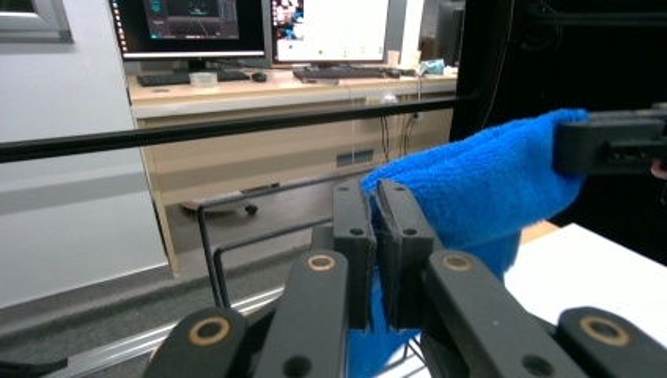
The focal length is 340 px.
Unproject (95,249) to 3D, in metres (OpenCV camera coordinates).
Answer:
(-0.828, 0.214, 1.180)

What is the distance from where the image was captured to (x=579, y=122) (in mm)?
150

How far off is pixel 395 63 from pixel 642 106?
1129mm

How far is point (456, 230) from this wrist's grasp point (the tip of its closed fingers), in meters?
0.052

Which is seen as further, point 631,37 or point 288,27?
point 288,27

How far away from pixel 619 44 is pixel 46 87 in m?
1.812

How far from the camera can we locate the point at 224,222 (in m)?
1.747

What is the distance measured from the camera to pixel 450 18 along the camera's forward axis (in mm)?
2168

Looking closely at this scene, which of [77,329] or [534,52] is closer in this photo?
[77,329]

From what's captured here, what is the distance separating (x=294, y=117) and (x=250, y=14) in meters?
0.751

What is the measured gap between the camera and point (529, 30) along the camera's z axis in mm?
1361

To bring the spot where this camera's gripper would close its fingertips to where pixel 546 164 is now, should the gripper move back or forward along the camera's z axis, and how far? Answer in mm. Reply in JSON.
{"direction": "forward", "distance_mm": 42}

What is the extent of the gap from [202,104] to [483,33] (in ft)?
3.679

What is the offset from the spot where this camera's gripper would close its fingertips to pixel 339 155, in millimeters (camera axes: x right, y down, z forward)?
(21, -161, 1472)

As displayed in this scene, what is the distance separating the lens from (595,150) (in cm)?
14.6

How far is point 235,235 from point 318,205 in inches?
20.09

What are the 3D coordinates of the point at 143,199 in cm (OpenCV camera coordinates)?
(-66.8, 3.8, 120.2)

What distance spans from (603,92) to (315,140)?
1.111 meters

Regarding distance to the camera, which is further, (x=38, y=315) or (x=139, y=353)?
(x=38, y=315)

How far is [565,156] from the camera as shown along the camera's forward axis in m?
0.150

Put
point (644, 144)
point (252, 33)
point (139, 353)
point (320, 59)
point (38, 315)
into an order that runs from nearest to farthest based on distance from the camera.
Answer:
point (644, 144)
point (139, 353)
point (38, 315)
point (252, 33)
point (320, 59)

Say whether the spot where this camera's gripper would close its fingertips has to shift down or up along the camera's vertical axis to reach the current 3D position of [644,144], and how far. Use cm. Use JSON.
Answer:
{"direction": "up", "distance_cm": 2.5}

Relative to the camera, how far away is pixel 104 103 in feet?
3.368

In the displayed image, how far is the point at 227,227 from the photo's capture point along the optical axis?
1708mm

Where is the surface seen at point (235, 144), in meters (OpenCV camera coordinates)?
(-0.382, -0.174, 1.340)

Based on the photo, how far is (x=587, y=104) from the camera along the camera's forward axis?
50.92 inches

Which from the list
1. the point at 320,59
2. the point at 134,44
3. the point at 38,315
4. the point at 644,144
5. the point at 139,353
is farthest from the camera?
the point at 320,59
